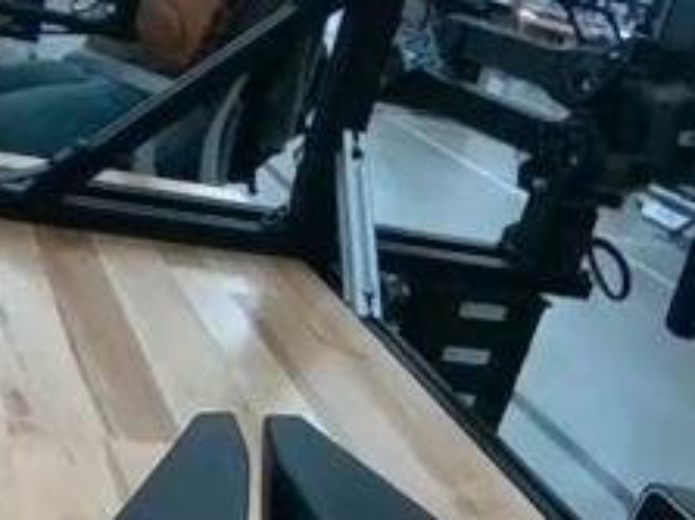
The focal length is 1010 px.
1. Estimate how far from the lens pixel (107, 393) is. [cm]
52.7
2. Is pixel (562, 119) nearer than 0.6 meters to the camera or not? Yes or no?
no
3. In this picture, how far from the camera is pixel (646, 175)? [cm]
87.7
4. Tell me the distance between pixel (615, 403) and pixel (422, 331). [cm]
278.3
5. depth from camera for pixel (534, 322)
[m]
0.954
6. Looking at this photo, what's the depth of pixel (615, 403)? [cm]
354.1
